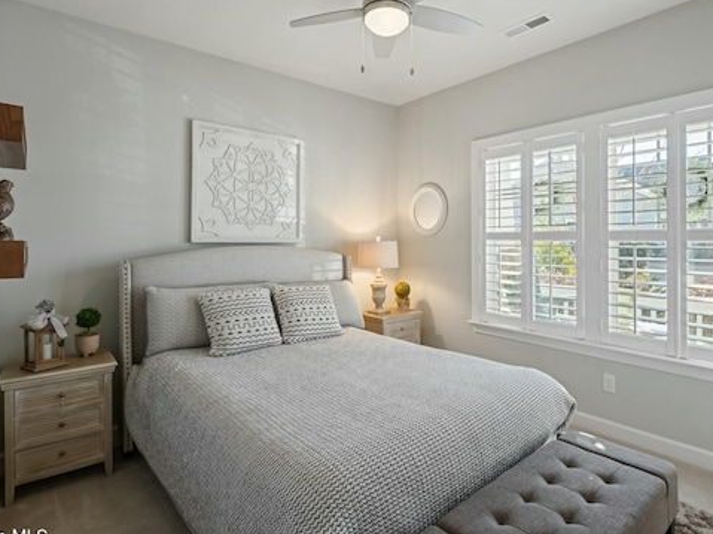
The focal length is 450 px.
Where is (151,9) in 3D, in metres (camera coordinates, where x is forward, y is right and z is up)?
(2.79, -1.25, 1.59)

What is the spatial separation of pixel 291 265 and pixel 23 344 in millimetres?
1732

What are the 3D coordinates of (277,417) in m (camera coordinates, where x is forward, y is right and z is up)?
(1.80, -0.30, -0.58)

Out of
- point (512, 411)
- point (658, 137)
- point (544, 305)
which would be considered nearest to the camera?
point (512, 411)

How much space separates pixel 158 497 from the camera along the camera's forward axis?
2.53m

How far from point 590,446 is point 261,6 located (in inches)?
115

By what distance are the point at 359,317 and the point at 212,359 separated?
135 cm

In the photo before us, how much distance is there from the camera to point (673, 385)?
267 centimetres

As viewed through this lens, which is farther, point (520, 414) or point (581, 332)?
point (581, 332)

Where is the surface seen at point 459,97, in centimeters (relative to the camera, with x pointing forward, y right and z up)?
(392, 93, 153)

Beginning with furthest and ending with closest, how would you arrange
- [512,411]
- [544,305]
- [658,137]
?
1. [544,305]
2. [658,137]
3. [512,411]

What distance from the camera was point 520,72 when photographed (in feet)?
11.2

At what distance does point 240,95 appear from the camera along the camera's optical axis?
11.7 ft

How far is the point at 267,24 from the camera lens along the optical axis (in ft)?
9.59

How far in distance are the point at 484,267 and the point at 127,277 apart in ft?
8.76

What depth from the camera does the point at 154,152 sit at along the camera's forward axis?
10.6ft

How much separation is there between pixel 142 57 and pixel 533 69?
9.33 ft

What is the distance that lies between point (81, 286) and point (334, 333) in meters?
1.65

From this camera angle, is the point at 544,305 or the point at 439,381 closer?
the point at 439,381

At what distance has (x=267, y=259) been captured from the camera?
11.7 feet

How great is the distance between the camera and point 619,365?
2934 millimetres

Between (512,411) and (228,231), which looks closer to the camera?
(512,411)

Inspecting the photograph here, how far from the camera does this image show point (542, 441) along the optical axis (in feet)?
6.47
